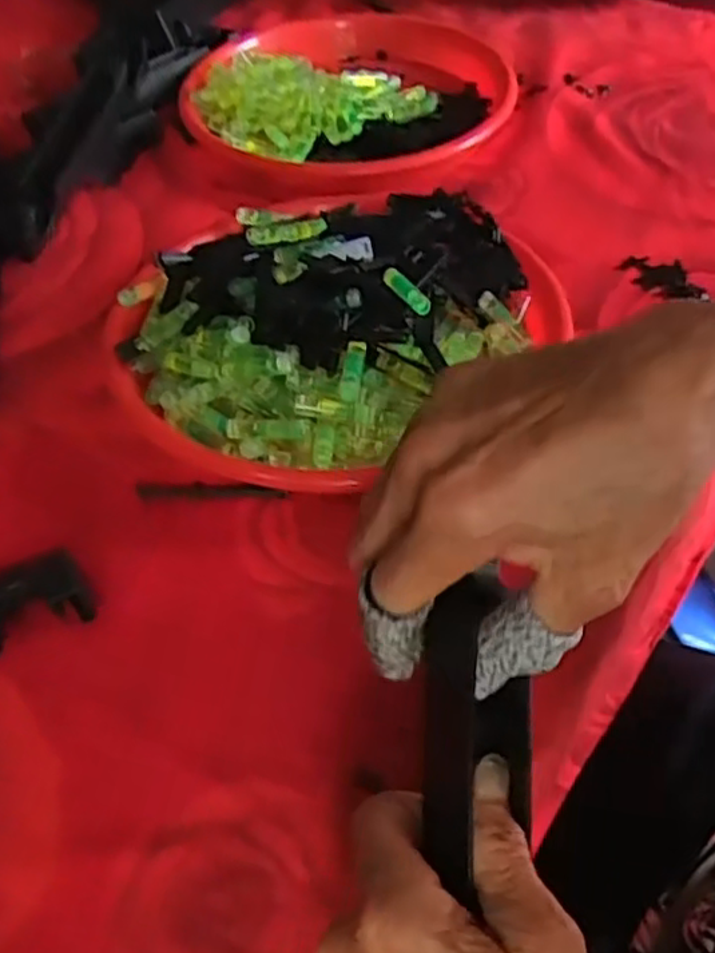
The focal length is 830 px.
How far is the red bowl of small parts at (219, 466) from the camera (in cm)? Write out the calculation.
Opposite edges: (109, 373), (574, 334)
True size ≈ 26.3 cm
Size in the image = sqrt((574 - 109)^2 + (373 - 334)^2) = 467 px
Depth = focal length * true size / size in the image = 830 * 26.3 / 467 = 46.7 cm
